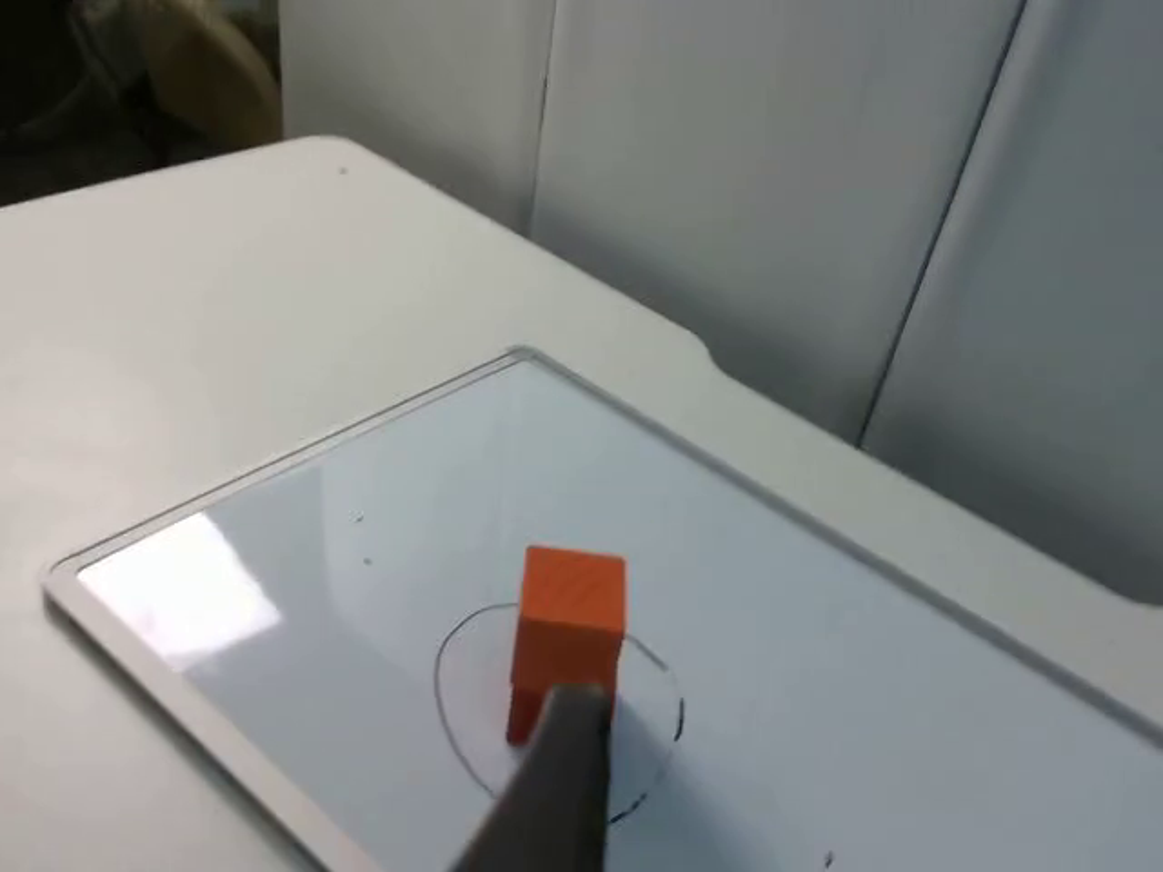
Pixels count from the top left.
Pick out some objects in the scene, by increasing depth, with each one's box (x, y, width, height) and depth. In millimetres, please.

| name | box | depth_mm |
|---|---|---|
| orange block | [507, 547, 118, 198] | 494 |
| whiteboard | [49, 354, 1114, 518] | 603 |

